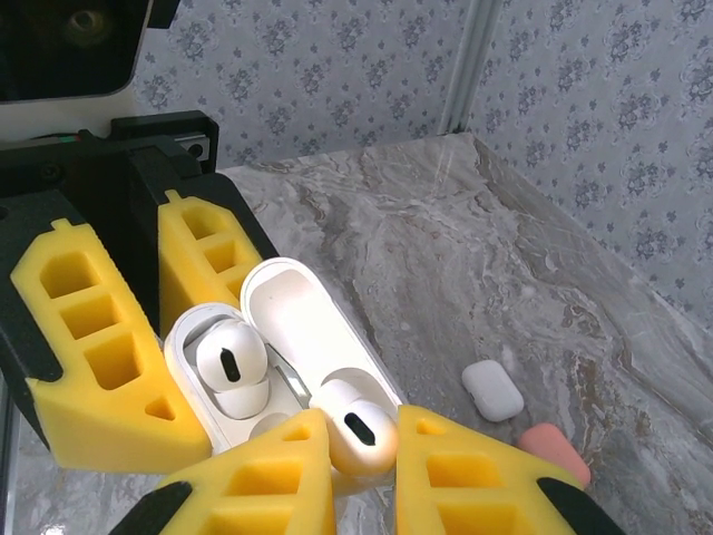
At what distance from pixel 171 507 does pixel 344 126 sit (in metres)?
0.772

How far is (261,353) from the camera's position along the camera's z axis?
0.098 m

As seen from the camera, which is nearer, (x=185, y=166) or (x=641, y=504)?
(x=185, y=166)

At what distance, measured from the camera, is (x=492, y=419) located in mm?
403

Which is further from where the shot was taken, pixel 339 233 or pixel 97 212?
pixel 339 233

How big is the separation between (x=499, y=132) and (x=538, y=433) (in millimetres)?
557

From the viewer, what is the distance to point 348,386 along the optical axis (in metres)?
0.094

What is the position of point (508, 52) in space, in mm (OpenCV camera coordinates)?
(248, -354, 715)

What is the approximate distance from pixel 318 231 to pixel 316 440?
1.663ft

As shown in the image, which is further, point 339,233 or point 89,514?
point 339,233

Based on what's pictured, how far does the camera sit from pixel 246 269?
0.121 m

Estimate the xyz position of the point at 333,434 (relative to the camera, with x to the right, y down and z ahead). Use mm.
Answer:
(-5, 33, 85)

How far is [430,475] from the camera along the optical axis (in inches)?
2.76

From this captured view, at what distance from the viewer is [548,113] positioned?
672 mm

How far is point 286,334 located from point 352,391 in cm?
2.4

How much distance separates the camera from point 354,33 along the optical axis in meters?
0.668

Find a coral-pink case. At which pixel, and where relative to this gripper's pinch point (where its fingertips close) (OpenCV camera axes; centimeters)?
[555,449], offset (16.9, 12.3, 28.1)

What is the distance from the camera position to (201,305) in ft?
0.345

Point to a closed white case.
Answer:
[492, 391]
